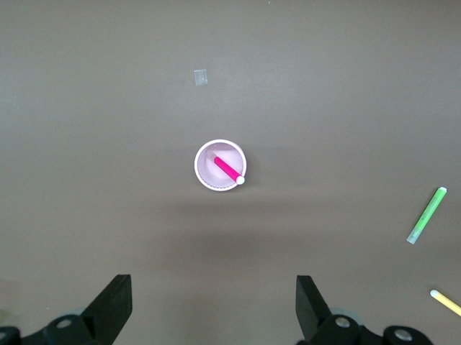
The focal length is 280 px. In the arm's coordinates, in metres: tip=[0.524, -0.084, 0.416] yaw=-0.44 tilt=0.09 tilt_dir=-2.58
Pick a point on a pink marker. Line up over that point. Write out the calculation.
Pink marker: at (233, 174)
Going straight down, the gripper lands at: (237, 176)
Offset right in the picture: about -0.008 m
Offset up in the picture: about 0.003 m
Picture right, in the arm's axes = (cos(yaw), sin(yaw)) = (cos(-0.44), sin(-0.44)) = (0.905, -0.426)
Picture up, in the arm's axes = (-sin(yaw), cos(yaw)) = (0.426, 0.905)
Move = offset right * picture right + offset up * picture up = -0.008 * (0.905, -0.426) + 0.003 * (0.426, 0.905) = (-0.006, 0.006) m
Goal = tip + move = (0.524, -0.084) + (-0.006, 0.006) = (0.518, -0.078) m
Length of the move = sqrt((-0.006)^2 + 0.006^2) = 0.008 m
Already lined up (within 0.02 m)? 0.008 < 0.02, so yes
